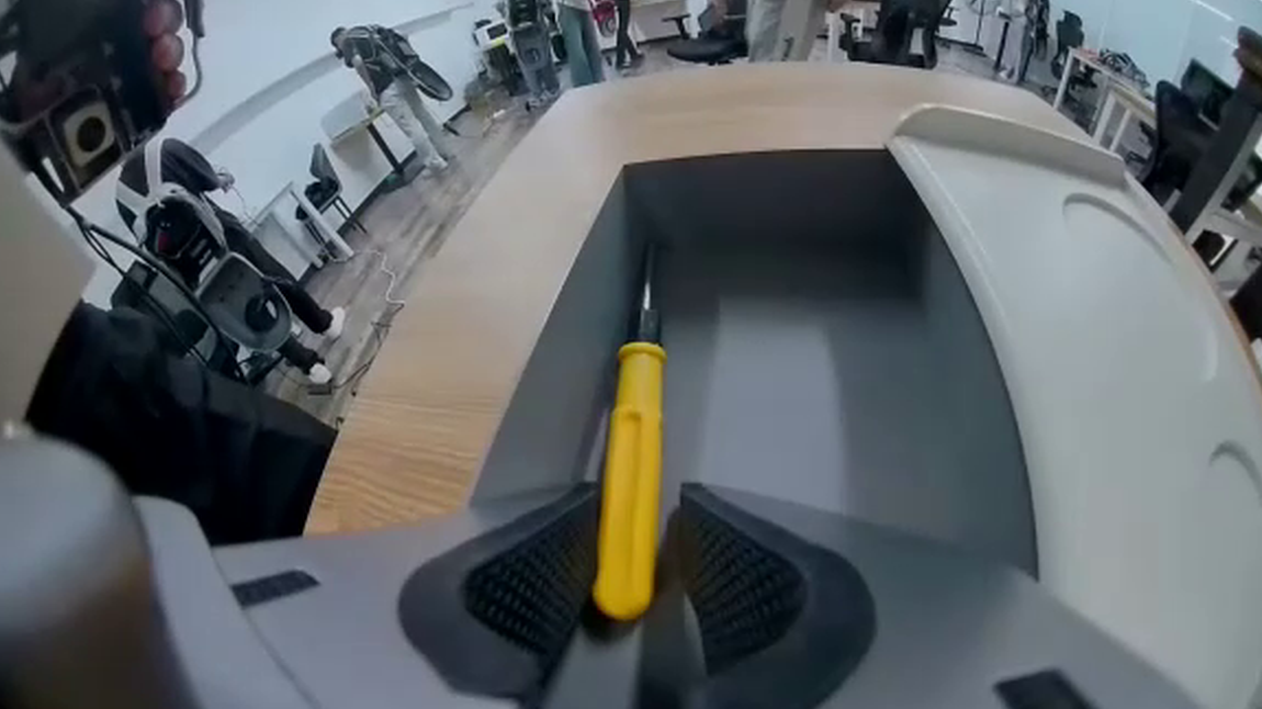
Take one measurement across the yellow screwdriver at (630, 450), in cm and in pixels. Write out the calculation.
Real span ≈ 2.0 cm
Endpoints: (605, 449), (662, 453)
Span in the image = √((662 − 605)² + (453 − 449)²) = 57 px
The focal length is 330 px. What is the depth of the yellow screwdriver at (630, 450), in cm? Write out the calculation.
Distance from the camera = focal length × real span ÷ span in the image = 330 × 2.0 ÷ 57 = 11.6 cm
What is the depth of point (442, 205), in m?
2.140
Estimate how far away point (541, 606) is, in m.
0.071
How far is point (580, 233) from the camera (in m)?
0.219
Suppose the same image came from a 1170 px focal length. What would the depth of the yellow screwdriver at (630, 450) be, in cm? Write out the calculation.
Distance from the camera = focal length × real span ÷ span in the image = 1170 × 2.0 ÷ 57 = 41.1 cm
